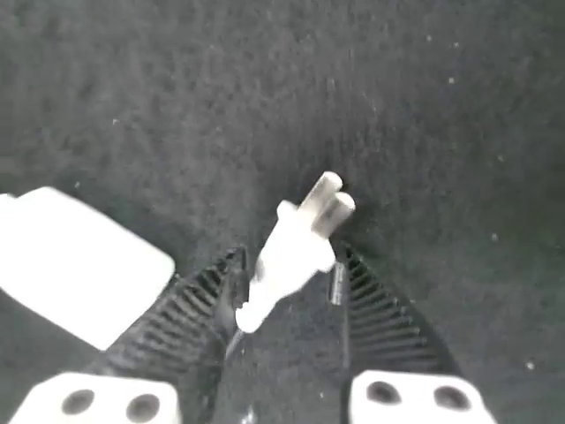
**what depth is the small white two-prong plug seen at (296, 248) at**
11.1 centimetres

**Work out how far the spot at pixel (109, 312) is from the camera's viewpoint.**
12.1 centimetres

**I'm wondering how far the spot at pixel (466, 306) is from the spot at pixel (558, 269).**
2.8 centimetres

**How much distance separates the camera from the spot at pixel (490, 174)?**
11.2 centimetres

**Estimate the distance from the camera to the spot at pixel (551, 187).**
11.1 centimetres

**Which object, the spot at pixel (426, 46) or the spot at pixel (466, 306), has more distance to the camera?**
the spot at pixel (466, 306)

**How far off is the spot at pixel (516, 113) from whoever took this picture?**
10.6 centimetres

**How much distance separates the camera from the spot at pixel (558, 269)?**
11.9 centimetres

